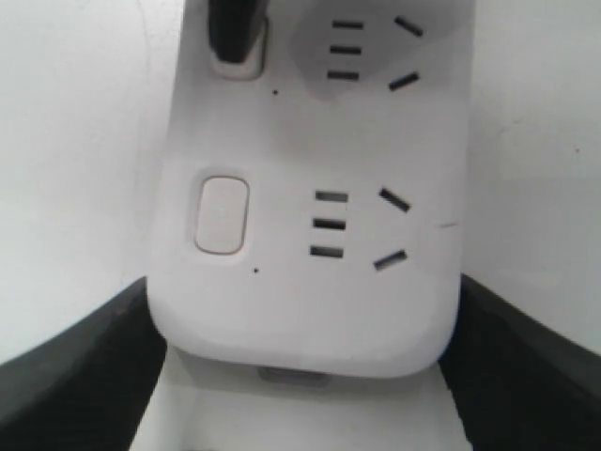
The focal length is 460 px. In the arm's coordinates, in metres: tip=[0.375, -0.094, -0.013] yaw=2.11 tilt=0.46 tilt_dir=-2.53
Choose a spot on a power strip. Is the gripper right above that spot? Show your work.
Power strip: pixel (310, 310)
Going straight down, the gripper lands at: (305, 327)
Error right in the picture: about 0.001 m
Error up in the picture: about 0.008 m
Picture right, in the arm's axes = (cos(yaw), sin(yaw)) = (cos(2.11), sin(2.11)) = (-0.513, 0.858)
Picture up, in the arm's axes = (-sin(yaw), cos(yaw)) = (-0.858, -0.513)
Move = error right * picture right + error up * picture up = 0.001 * (-0.513, 0.858) + 0.008 * (-0.858, -0.513) = (-0.007, -0.003) m
New position = tip + move = (0.375, -0.094) + (-0.007, -0.003) = (0.368, -0.097) m
Length of the move = sqrt((-0.007)^2 + (-0.003)^2) = 0.008 m
Lined up (within 0.02 m)? 0.008 < 0.02, so yes
